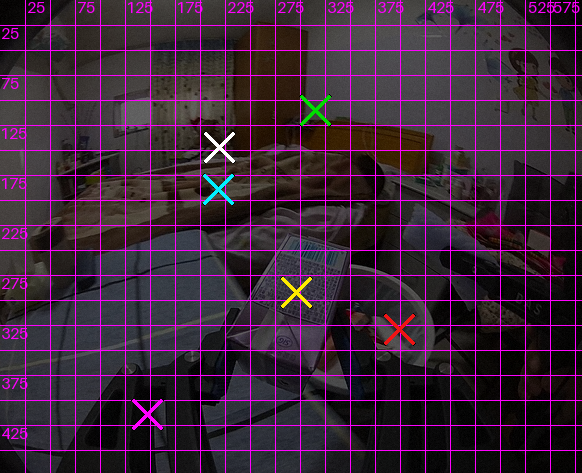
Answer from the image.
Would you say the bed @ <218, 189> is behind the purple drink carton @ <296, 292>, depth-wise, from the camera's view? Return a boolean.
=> True
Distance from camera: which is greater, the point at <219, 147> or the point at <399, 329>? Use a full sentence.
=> Looking at the point at <219, 147> and the point at <399, 329>, the one further back is the point at <219, 147>.
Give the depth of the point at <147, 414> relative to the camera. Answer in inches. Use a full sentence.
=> The z-distance from the camera to the point at <147, 414> is 2.1 inches.
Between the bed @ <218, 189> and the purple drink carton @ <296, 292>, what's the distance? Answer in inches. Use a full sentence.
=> The distance of the bed @ <218, 189> from the purple drink carton @ <296, 292> is about 36.4 inches.
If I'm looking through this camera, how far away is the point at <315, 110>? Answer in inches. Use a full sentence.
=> From the look of it, the point at <315, 110> is 70.9 inches from the camera.
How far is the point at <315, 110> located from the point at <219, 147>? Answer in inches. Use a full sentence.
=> The distance separating the point at <315, 110> and the point at <219, 147> is roughly 44.7 inches.
